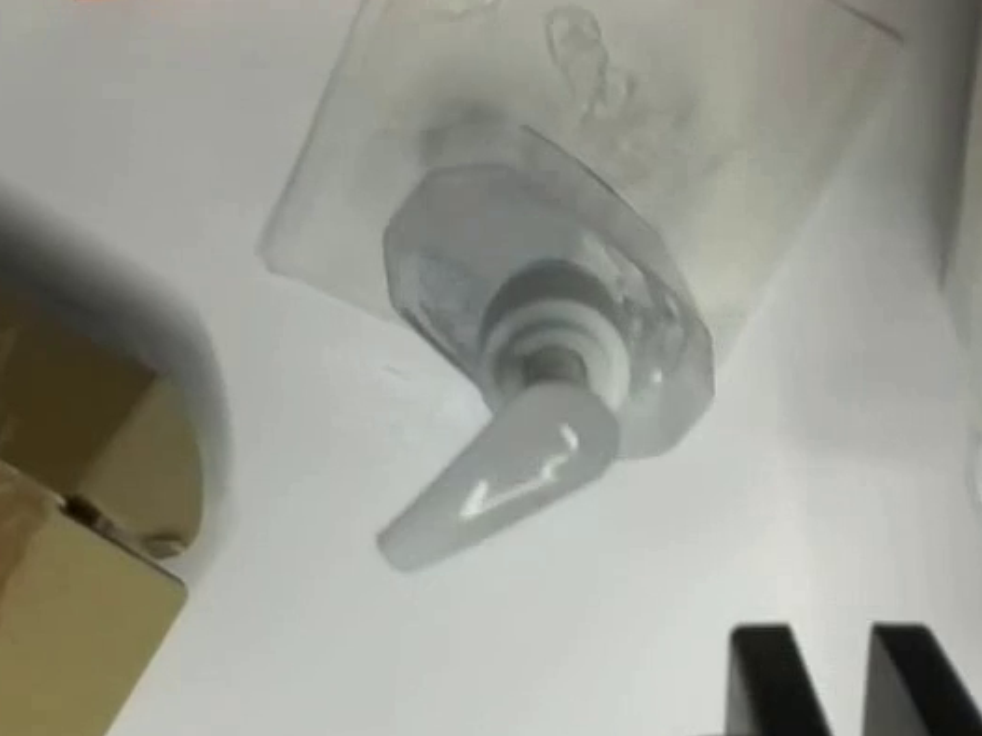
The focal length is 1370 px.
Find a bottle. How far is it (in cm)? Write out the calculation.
Location: (539, 287)
Opposite edges: (434, 345), (712, 350)
Size in pixels = √((712 − 434)² + (350 − 345)²) = 278 px
Physical size ≈ 5.5 cm
Depth = focal length × physical size / size in pixels = 1370 × 5.5 / 278 = 27.1 cm
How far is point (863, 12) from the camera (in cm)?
34.7
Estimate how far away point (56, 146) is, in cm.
35.1
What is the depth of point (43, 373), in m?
0.33
